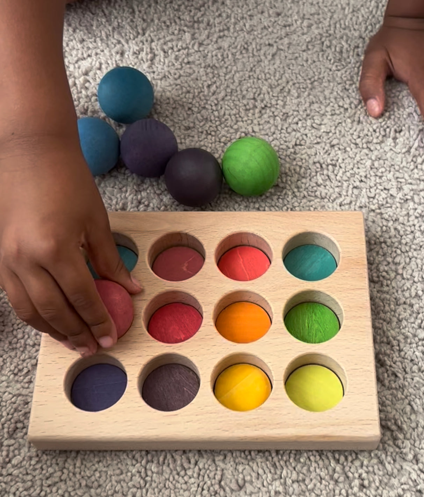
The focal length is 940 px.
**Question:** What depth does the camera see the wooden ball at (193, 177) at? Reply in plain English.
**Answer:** The camera is 63.8 cm from the wooden ball at (193, 177).

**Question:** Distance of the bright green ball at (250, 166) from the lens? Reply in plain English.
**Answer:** That's 64.2 cm.

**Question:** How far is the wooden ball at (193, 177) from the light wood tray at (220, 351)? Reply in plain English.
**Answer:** Roughly 12.6 cm in a straight line.

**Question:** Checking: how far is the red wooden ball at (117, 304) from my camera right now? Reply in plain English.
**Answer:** Somewhere near 58.2 cm.

